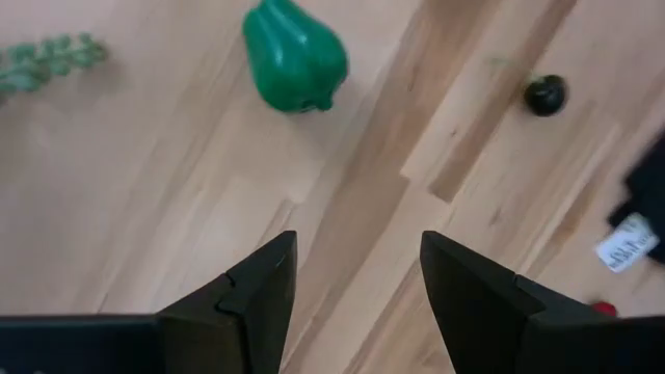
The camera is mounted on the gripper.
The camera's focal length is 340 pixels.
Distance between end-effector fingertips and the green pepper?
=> 90 mm
